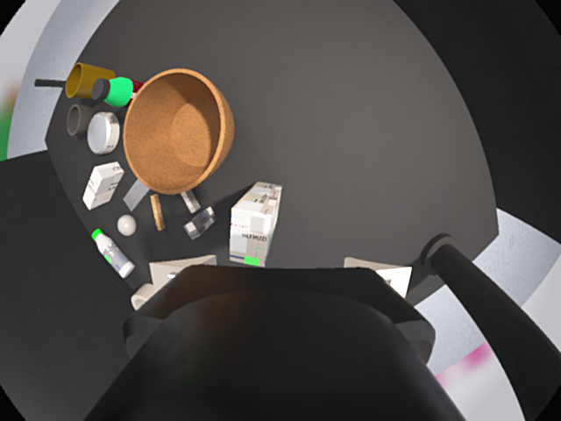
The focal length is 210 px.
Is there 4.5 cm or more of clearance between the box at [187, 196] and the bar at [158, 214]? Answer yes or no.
Yes.
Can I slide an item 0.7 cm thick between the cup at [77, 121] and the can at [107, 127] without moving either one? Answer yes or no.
Yes.
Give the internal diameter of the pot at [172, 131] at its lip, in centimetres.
14.8
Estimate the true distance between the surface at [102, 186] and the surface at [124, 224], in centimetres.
8.8
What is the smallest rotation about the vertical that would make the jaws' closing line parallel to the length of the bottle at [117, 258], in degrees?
45
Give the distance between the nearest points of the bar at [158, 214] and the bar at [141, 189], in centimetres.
1.2
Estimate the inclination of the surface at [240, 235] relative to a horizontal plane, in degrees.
0
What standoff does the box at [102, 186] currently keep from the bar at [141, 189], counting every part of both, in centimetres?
3.6
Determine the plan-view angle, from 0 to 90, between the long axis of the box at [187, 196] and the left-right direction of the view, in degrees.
65
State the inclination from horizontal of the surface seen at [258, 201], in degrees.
90
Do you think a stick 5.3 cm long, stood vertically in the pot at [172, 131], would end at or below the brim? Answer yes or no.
Yes.
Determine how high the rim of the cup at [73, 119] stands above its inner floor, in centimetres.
4.6
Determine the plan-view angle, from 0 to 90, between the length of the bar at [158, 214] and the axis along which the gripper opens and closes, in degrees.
87
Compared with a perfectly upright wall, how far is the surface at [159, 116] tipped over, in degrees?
15
